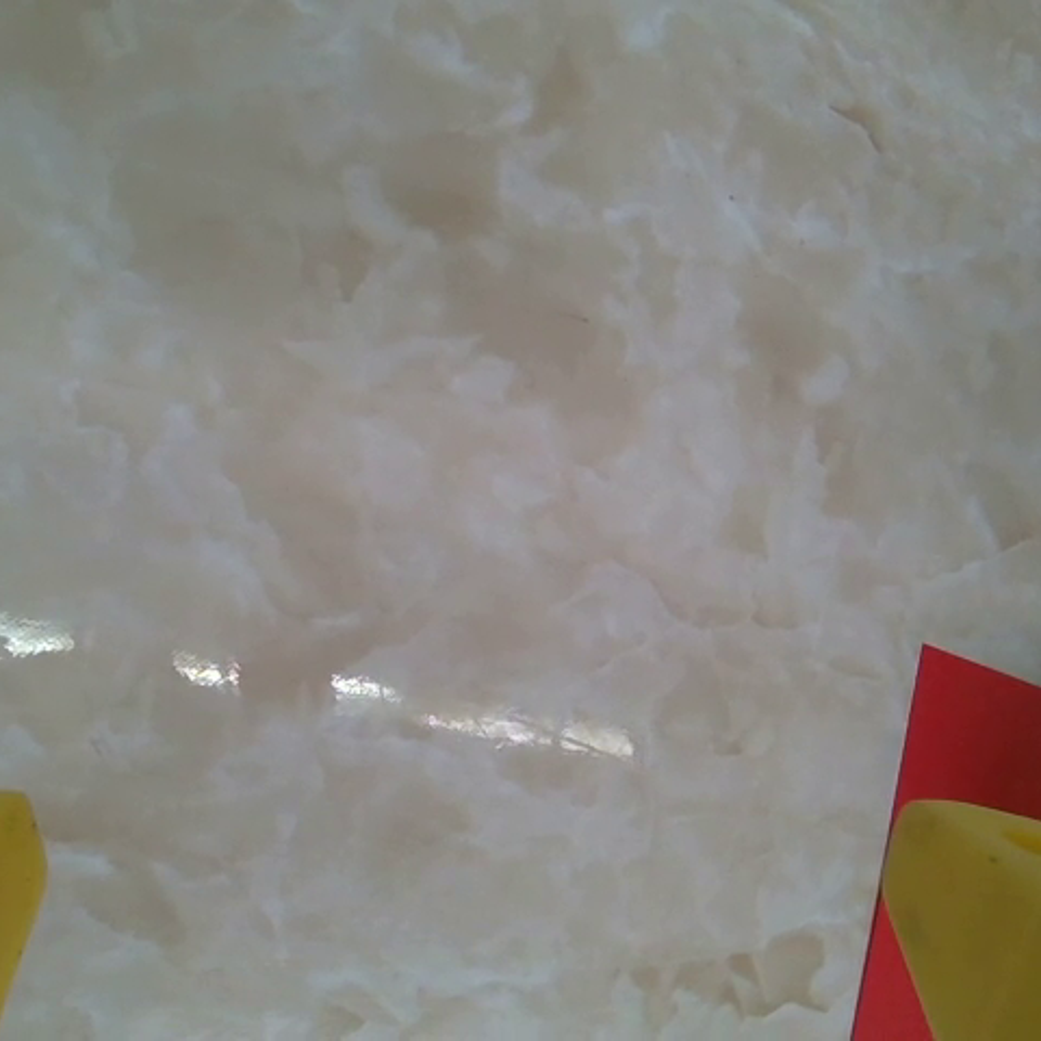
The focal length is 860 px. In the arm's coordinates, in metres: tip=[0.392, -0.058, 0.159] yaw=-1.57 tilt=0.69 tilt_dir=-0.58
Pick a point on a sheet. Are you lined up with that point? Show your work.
Sheet: pixel (1037, 727)
Going straight down, the gripper lands at: (236, 706)
Offset right in the image ≈ 0.308 m
Offset up in the image ≈ -0.017 m
Image right, in the arm's axes = (cos(yaw), sin(yaw)) = (cos(-1.57), sin(-1.57)) = (0.001, -1.000)
Image up, in the arm's axes = (-sin(yaw), cos(yaw)) = (1.000, 0.001)
Move = offset right · image right + offset up · image up = 0.308 · (0.001, -1.000) + (-0.017) · (1.000, 0.001) = (-0.017, -0.308) m
Target = tip + move = (0.392, -0.058) + (-0.017, -0.308) = (0.375, -0.366) m
Distance to move = √((-0.017)² + (-0.308)²) = 0.308 m
Lined up (within 0.02 m)? 0.308 ≥ 0.02, so no
